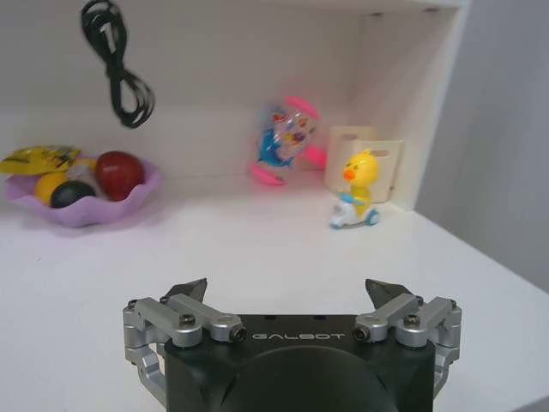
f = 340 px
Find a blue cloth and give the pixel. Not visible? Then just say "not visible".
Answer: not visible
Is the distance from the camera to the spot at column 121, row 292 smaller than the distance from the camera to the spot at column 410, row 262? Answer yes or no.
Answer: yes
Based on this photo, what's the distance between the spot at column 116, row 23 and the spot at column 485, row 313, in centimetres?
Answer: 50.1 centimeters
